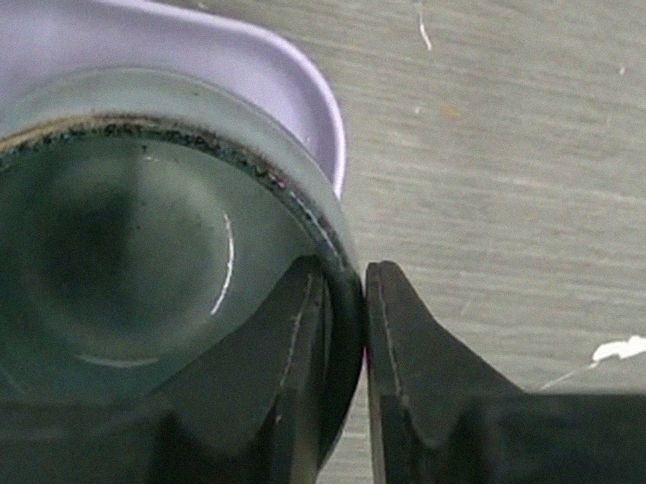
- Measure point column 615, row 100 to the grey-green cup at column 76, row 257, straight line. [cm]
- approximately 17.6 cm
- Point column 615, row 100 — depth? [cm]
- approximately 24.7 cm
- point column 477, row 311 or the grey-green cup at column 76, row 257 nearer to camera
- the grey-green cup at column 76, row 257
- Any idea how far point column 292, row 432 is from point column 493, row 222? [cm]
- approximately 16.5 cm
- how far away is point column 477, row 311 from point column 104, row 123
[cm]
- approximately 15.5 cm
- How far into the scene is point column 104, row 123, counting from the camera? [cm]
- approximately 12.0 cm
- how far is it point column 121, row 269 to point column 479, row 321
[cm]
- approximately 12.0 cm
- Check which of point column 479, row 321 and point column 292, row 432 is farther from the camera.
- point column 479, row 321
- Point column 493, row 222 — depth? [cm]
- approximately 24.1 cm
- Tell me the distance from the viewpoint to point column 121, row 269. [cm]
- approximately 17.6 cm
